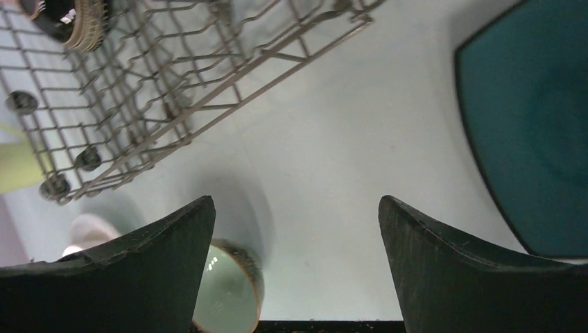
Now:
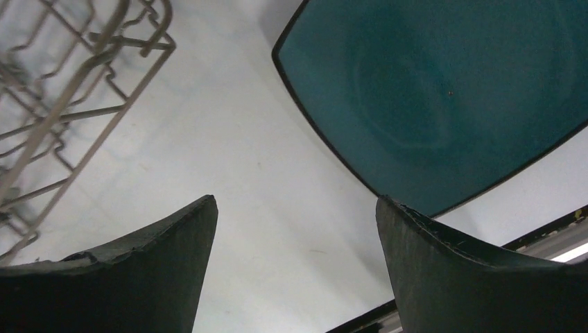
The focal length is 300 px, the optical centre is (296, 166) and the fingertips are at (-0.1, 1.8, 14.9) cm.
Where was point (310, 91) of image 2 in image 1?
[477, 95]
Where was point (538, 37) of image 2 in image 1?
out of view
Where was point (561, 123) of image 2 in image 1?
out of view
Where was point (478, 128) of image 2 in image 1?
out of view
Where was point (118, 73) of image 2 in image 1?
[308, 33]
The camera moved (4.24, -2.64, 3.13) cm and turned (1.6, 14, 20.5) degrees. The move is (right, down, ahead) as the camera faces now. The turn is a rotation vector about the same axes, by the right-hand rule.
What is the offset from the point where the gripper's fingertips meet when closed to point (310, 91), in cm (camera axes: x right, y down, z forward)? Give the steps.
Same point in image 1: (477, 95)
Lens distortion: small
Without the rotation = (477, 95) rotated by (-1.6, -14, -20.5) degrees = (359, 69)
Shift in x = 359 − 310 = 49 px
Pixels from centre = 359 − 296 = 63 px
Depth = (focal length × move right − pixels from centre × move ahead) ÷ shift = (300 × 4.24 − 63 × 3.13) ÷ 49 = (1272 − 197.19) ÷ 49 = 1074.81 ÷ 49 = 21.9 cm
Right of the camera = (x − centre x) × depth ÷ focal length = (310 − 296) × 21.9 ÷ 300 = 1.0 cm
Down from the camera = (y − centre y) × depth ÷ focal length = (91 − 166) × 21.9 ÷ 300 = -5.5 cm
Offset = (right, down, depth) − fingertips = (1.0, -5.5, 21.9) − (-0.1, 1.8, 14.9) = (1.1, -7.3, 7.0) cm
Is that point where the fingertips would close? no
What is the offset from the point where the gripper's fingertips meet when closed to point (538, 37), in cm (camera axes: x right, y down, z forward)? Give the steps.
Same point in image 1: out of view, so can't triangulate
Depth by eye ≈ 18.3 cm
Right of the camera ≈ 15.0 cm
Down from the camera ≈ -8.0 cm
Offset = (right, down, depth) − fingertips = (15.0, -8.0, 18.3) − (-0.1, 1.8, 14.9) = (15.1, -9.8, 3.4) cm
Is that point where the fingertips would close? no
